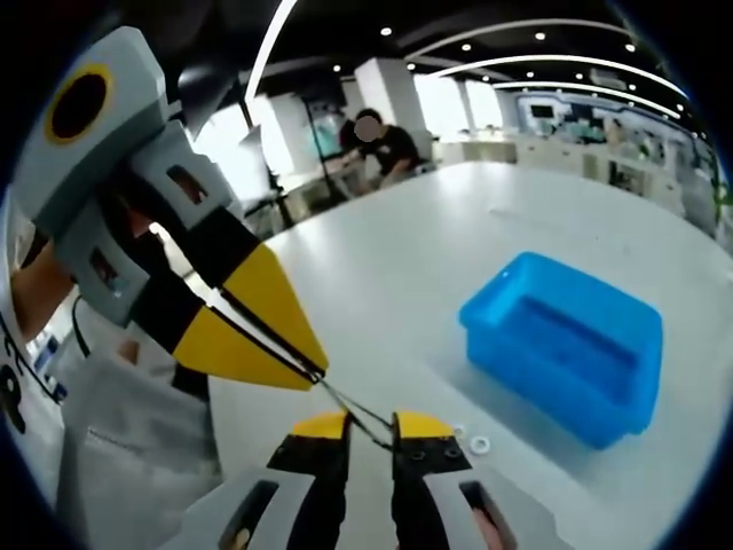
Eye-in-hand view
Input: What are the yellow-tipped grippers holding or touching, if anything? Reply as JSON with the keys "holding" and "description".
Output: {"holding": true, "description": "a thin, dark, cord-like or wire-like item between the yellow tips"}
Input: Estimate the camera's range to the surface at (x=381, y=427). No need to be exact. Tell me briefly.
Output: The surface at (x=381, y=427) appears at a camera distance of 17 cm.
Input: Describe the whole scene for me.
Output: Two grippers with yellow tips meet over a white table, with a thin, cord-like item between them. An open blue plastic bin and a couple of small white rings are on the table. Behind it is a bright, open office with curved ceiling lights, where a person in a dark shirt is sitting.
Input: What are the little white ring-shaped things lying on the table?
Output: They look like small washers.
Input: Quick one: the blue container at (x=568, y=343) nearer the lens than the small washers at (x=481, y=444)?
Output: no
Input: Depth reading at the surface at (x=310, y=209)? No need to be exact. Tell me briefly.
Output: From the viewpoint of this photo, the surface at (x=310, y=209) is 245 cm away.
